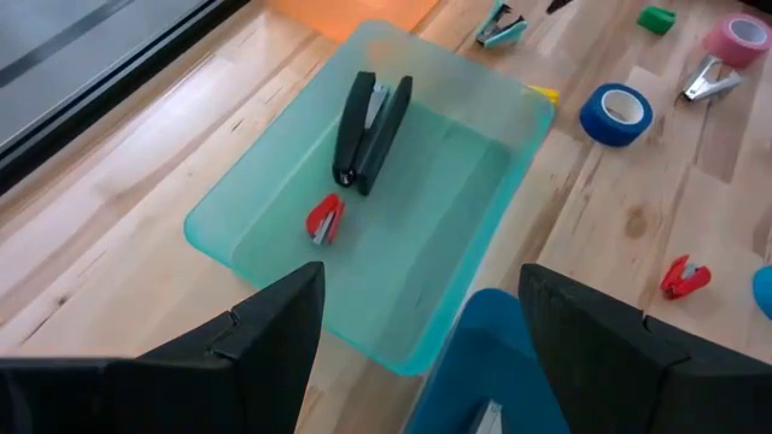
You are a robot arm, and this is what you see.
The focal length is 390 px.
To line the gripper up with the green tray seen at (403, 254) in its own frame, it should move 0.2 cm to the right and 8.5 cm down.
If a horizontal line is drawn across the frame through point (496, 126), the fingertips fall below it.
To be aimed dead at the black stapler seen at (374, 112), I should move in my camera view up.
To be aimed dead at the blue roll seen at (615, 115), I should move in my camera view up.
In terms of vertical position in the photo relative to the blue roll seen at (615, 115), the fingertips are further down.
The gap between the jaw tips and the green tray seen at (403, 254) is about 22.3 cm.
